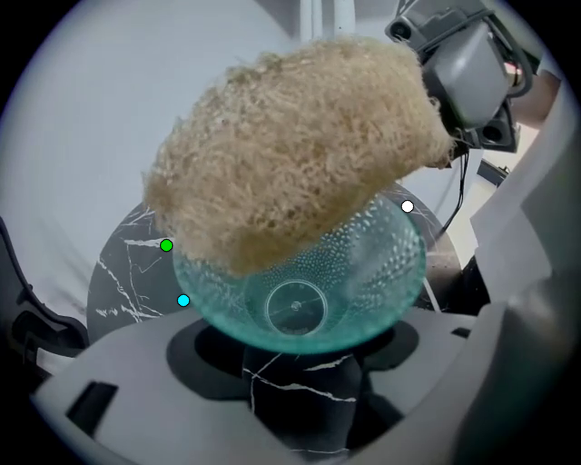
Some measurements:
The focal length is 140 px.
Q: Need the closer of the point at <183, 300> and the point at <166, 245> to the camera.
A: the point at <183, 300>
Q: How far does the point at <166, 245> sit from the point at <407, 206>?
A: ~448 millimeters
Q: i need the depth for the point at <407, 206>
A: ~243 millimeters
